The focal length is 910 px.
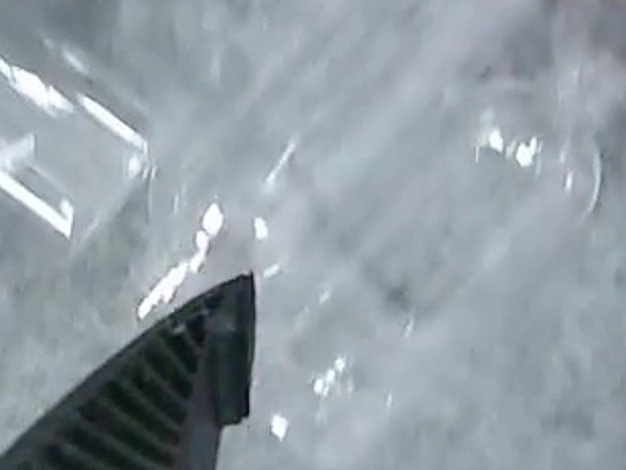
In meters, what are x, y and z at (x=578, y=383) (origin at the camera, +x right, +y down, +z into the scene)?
(0.070, 0.039, 0.242)

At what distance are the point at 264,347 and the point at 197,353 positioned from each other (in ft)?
0.421

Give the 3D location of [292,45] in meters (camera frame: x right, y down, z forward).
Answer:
(-0.005, -0.046, 0.221)

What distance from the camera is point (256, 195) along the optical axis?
0.763ft

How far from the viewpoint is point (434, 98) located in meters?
0.222

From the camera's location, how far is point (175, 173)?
0.764 feet

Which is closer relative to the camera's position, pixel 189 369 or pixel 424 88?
pixel 189 369

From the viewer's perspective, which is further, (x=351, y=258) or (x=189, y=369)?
(x=351, y=258)

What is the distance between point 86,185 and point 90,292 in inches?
1.13

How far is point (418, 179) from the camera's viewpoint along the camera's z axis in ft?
0.750

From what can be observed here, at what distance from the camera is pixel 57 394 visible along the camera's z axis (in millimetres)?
253

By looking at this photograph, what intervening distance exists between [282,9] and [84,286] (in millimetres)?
89

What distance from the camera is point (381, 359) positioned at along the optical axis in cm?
24.4

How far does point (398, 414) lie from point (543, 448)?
41 millimetres

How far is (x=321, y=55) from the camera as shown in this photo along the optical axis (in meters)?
0.222

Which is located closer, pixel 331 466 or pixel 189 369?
pixel 189 369

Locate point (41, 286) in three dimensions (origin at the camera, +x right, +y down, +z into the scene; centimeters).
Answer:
(-7.0, 1.3, 24.4)

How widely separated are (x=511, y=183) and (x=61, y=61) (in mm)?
116

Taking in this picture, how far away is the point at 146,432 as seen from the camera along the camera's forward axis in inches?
4.16

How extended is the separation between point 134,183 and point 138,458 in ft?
0.461

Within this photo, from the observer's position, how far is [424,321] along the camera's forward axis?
0.240m
